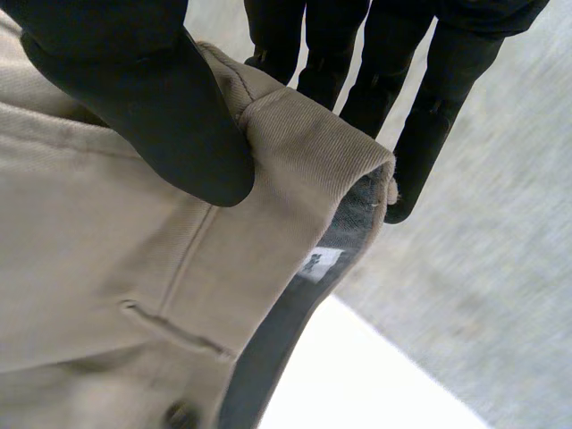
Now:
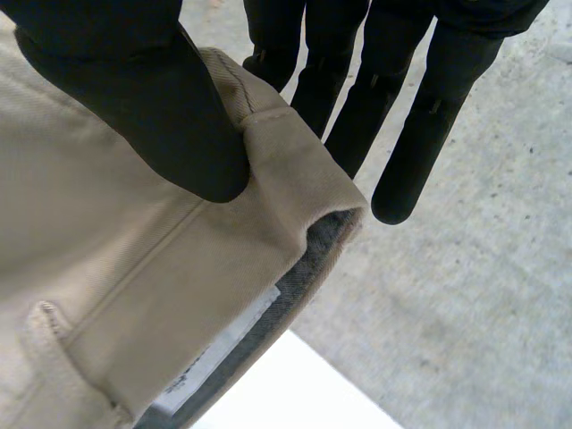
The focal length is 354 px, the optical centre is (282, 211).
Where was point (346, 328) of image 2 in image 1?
[390, 300]
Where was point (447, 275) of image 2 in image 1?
[482, 255]
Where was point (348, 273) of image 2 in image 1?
[391, 253]
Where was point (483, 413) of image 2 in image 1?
[513, 373]
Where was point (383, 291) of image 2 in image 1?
[424, 269]
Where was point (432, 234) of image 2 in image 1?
[469, 218]
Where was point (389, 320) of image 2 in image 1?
[429, 293]
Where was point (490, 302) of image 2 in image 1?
[522, 278]
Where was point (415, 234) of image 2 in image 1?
[453, 219]
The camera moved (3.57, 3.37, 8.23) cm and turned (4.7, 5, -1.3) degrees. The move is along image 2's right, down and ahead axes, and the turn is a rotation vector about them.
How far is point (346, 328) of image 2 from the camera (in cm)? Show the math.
Match in image 1: (390, 300)
Lens distortion: small
Corrected for the turn = (390, 300) rotated by (-4.7, -5, 1.3) degrees = (357, 331)
Parallax in x = 357 - 346 = 11 px
Pixels from centre = 357 - 282 = 75 px
Depth = (focal length * move right - pixels from centre * move ahead) / parallax = (354 * 3.57 - 75 * 8.23) / 11 = (1263.78 - 617.25) / 11 = 646.53 / 11 = 58.8 cm
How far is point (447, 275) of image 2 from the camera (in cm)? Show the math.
Match in image 1: (482, 255)
Lens distortion: small
Corrected for the turn = (482, 255) rotated by (-4.7, -5, 1.3) degrees = (444, 286)
Parallax in y = 286 - 275 = 11 px
Pixels from centre = 286 - 211 = 75 px
Depth = (focal length * move down - pixels from centre * move ahead) / parallax = (354 * 3.37 - 75 * 8.23) / 11 = (1192.98 - 617.25) / 11 = 575.73 / 11 = 52.3 cm
